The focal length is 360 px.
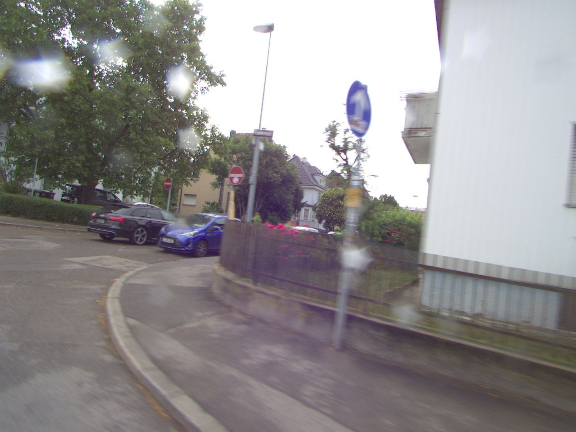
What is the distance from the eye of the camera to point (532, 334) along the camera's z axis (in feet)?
18.7

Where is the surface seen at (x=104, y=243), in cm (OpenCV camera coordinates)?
(-655, 96, 1272)

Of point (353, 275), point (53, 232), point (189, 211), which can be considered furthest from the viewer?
point (189, 211)

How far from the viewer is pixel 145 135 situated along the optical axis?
19.8 m

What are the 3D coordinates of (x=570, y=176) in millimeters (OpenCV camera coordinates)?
(4876, -661, 6130)

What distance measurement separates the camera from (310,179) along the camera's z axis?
54.5m

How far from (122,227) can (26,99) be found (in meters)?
9.56

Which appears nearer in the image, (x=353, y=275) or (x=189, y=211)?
(x=353, y=275)

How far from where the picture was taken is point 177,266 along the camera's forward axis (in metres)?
8.51

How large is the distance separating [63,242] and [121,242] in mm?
2385

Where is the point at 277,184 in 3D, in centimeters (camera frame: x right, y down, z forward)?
(-90, -251, 2959)

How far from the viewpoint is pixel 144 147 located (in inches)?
751

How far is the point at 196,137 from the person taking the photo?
27.1 m

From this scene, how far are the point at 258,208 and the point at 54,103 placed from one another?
17999 mm

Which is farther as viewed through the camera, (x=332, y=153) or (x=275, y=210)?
(x=275, y=210)

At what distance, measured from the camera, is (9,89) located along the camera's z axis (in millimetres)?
16671

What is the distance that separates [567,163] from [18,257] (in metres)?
11.3

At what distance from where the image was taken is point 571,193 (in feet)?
20.4

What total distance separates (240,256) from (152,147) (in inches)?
686

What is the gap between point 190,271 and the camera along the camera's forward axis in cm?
795

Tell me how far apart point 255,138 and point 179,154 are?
16439mm

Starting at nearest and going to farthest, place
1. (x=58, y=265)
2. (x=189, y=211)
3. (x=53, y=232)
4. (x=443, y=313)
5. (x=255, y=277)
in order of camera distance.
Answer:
(x=255, y=277) → (x=443, y=313) → (x=58, y=265) → (x=53, y=232) → (x=189, y=211)

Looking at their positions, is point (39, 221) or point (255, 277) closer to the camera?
point (255, 277)
